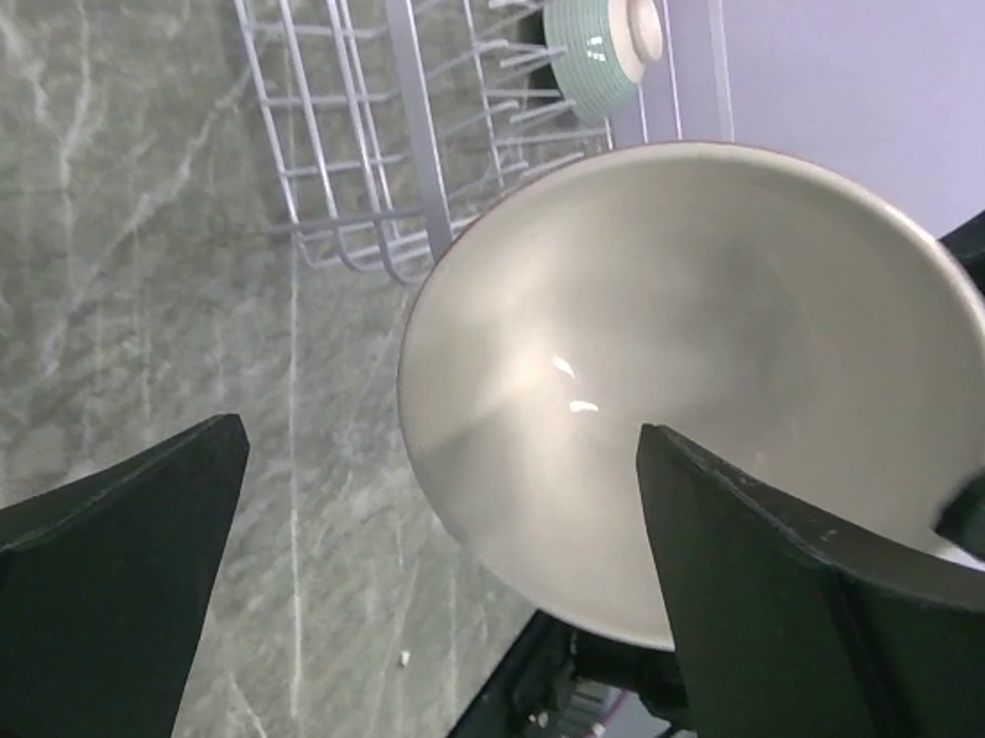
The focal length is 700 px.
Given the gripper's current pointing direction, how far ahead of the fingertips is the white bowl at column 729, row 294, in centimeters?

The white bowl at column 729, row 294: 2.9 cm.

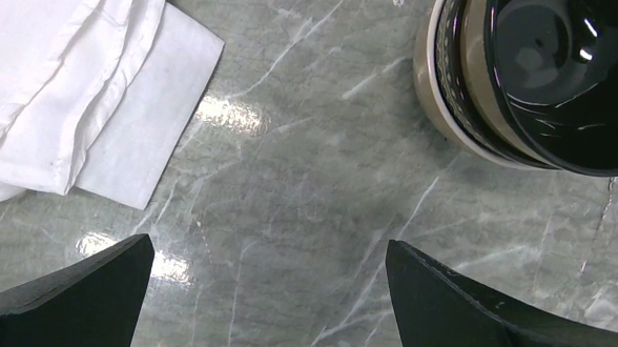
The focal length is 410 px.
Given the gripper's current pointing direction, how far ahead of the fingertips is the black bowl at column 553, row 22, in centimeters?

The black bowl at column 553, row 22: 10.2 cm.

